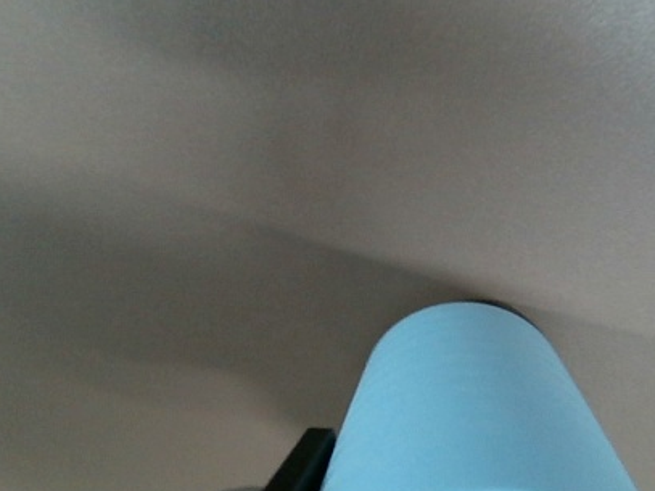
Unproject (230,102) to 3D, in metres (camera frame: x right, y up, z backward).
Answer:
(-0.025, 0.038, -0.164)

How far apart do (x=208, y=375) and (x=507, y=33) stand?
0.450 ft

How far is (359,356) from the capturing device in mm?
190

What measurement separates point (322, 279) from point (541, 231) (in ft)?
0.206

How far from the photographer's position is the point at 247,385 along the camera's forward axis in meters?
0.203

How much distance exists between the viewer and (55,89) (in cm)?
17.3

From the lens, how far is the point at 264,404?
0.673 feet

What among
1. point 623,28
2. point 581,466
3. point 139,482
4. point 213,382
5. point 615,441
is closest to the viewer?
point 581,466

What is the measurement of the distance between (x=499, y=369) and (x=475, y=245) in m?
0.039

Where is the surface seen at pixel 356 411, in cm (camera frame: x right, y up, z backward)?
(0.7, -4.0, -15.0)

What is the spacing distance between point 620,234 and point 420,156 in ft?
0.183

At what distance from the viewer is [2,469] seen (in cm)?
24.4

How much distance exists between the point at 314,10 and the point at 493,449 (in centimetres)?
10.7

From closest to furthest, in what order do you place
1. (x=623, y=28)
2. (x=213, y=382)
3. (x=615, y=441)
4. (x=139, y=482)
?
(x=623, y=28), (x=615, y=441), (x=213, y=382), (x=139, y=482)

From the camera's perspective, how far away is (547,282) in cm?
16.6

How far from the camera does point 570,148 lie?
15.0 cm

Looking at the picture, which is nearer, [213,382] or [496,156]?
[496,156]

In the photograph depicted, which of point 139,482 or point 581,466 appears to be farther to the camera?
point 139,482

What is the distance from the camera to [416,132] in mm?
157

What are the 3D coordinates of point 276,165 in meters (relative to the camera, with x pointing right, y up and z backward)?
(-0.014, 0.022, -0.169)

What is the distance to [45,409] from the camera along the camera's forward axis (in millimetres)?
226

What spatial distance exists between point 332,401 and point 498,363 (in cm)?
7.2

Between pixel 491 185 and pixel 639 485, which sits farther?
pixel 639 485
